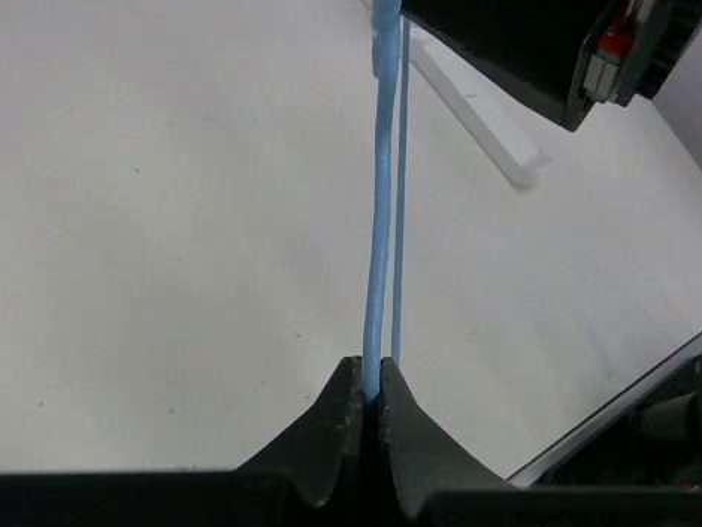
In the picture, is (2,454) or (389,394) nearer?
(389,394)

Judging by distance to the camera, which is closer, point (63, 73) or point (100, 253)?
point (100, 253)

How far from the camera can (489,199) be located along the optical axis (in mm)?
497

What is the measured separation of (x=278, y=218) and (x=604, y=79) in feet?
0.98

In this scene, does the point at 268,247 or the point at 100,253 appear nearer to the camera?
the point at 100,253

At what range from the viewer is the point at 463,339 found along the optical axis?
1.424ft

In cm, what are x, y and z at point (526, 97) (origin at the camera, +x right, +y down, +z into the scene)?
(6.0, -5.6, 20.1)

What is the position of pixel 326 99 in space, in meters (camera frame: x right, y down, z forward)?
(-0.020, -0.135, 0.491)

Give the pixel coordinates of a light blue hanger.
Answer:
[384,163]

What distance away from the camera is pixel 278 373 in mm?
384

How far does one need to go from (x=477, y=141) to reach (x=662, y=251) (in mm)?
201

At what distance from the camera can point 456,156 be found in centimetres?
50.6

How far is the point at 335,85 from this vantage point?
50.0 cm

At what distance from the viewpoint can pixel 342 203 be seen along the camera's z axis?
0.45 m

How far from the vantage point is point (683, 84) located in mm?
608

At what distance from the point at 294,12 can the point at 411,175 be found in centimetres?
18.0

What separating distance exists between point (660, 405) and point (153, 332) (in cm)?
35.7

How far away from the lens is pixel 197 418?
0.36 metres
